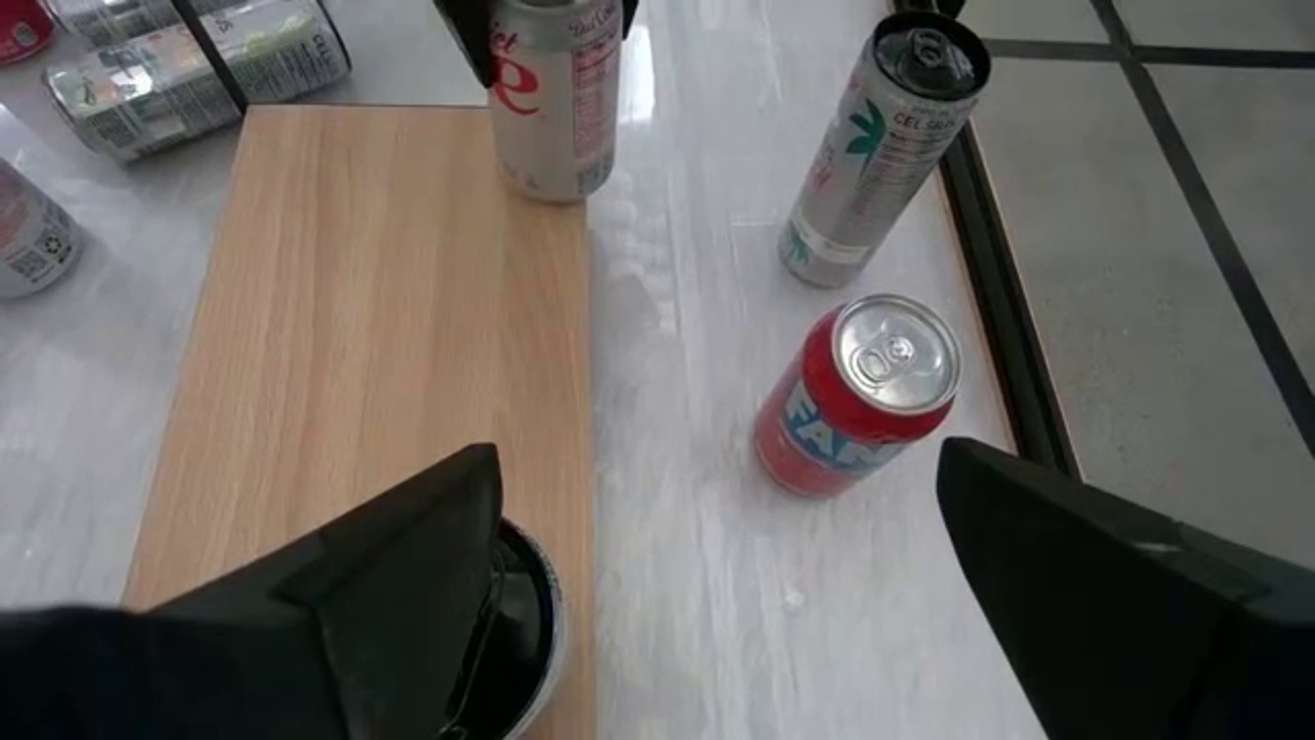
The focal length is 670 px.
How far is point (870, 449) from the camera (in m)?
0.278
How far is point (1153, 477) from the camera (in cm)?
131.6
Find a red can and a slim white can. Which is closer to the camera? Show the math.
Red can: pixel (859, 399), depth ≈ 26.2 cm
Slim white can: pixel (38, 233), depth ≈ 35.0 cm
Depths: 26.2 < 35.0
Closer to the camera: red can
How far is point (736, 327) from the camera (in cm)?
40.9
